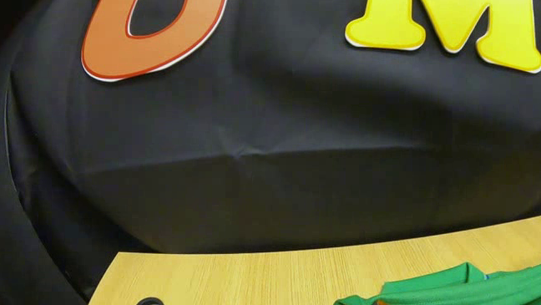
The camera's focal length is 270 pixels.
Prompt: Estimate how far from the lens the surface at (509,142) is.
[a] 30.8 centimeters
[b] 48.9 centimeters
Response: [a] 30.8 centimeters

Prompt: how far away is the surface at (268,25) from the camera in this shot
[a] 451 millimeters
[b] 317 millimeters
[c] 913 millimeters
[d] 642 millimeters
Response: [b] 317 millimeters

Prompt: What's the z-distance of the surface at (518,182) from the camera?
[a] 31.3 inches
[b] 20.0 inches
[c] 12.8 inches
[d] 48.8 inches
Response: [c] 12.8 inches

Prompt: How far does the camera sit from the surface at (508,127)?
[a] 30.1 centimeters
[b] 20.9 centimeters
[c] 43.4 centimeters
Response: [a] 30.1 centimeters

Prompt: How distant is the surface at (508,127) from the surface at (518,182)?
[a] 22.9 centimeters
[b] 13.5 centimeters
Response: [b] 13.5 centimeters

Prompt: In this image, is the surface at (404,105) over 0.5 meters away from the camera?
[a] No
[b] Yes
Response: [a] No

